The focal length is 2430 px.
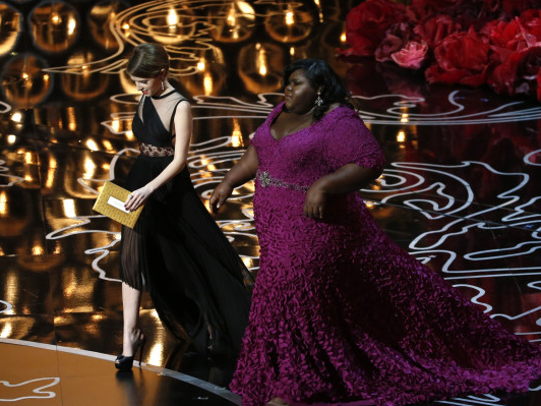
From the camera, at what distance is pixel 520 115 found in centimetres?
1637

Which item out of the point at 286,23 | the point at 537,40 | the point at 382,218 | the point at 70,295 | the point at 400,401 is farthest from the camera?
the point at 286,23

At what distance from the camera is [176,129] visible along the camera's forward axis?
28.9 feet

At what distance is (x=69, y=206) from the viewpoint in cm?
1303

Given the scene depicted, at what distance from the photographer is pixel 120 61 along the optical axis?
19.1 metres

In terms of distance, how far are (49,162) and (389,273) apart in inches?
239

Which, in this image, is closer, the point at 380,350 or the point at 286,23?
the point at 380,350

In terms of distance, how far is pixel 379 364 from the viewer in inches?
336

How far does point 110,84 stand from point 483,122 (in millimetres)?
3109

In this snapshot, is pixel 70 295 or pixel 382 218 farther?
pixel 382 218

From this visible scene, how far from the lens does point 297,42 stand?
2025 cm

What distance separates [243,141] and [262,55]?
4.26m

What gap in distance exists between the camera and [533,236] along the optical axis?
12.2m

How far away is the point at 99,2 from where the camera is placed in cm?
2234

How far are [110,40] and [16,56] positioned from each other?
1.35 meters

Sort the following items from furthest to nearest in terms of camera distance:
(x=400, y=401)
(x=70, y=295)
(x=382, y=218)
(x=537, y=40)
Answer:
(x=537, y=40) > (x=382, y=218) > (x=70, y=295) > (x=400, y=401)

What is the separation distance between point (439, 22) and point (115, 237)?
655cm

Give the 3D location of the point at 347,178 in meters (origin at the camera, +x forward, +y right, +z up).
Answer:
(8.08, 0.26, 0.08)

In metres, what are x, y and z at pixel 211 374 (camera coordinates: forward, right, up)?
(9.08, -0.22, -0.64)

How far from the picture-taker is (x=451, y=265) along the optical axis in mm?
11442

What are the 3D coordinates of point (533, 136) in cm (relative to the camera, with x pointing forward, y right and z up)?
(1538, 167, 42)

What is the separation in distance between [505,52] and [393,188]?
142 inches

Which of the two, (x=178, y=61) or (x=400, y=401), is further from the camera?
(x=178, y=61)
